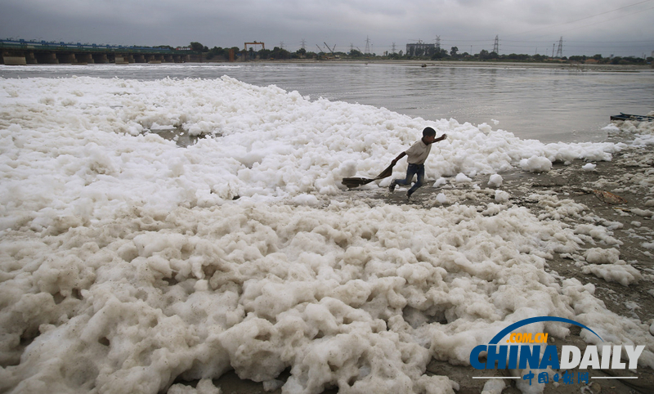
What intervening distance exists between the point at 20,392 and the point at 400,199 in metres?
4.19

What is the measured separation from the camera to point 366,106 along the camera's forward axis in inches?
356

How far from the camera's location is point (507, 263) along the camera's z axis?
2936mm

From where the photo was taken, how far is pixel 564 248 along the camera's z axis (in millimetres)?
3338

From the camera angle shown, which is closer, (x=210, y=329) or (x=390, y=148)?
(x=210, y=329)

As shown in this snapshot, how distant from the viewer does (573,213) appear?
4074 mm

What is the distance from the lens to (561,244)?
11.2 ft

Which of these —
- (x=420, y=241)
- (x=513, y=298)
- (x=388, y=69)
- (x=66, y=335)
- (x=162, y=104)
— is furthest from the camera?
(x=388, y=69)

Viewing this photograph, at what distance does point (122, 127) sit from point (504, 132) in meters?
8.02

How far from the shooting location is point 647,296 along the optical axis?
2.71 meters

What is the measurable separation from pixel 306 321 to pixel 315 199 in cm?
250

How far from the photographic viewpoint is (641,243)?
3432mm

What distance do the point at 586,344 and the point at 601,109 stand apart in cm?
1390

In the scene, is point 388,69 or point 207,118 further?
point 388,69

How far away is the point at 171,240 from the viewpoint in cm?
274

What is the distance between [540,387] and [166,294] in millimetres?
2469

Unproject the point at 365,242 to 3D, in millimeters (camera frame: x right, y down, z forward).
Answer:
(369, 440, 3301)

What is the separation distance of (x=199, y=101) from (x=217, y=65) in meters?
53.4

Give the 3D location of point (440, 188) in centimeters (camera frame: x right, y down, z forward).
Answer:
(173, -13, 520)

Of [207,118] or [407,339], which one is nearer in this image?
[407,339]

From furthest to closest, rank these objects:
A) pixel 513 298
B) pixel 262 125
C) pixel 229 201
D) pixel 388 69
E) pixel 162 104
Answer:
1. pixel 388 69
2. pixel 162 104
3. pixel 262 125
4. pixel 229 201
5. pixel 513 298

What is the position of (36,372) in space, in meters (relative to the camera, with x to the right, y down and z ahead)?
(-1.53, 0.93, 1.80)

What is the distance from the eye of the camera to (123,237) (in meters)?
3.05
